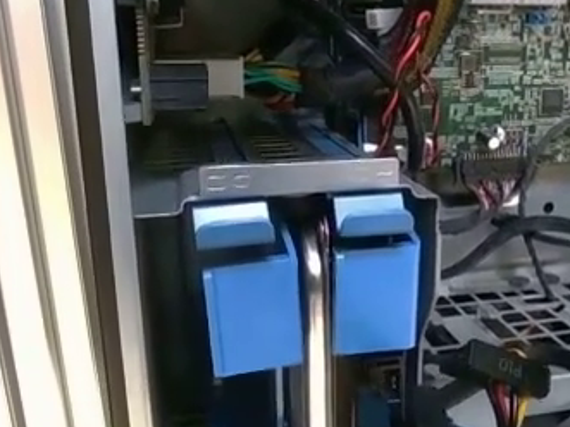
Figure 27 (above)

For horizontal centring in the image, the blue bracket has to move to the left.
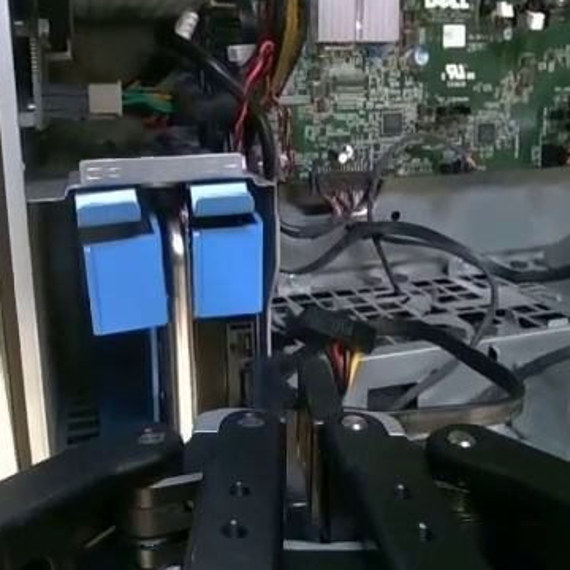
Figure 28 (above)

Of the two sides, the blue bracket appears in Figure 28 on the left.
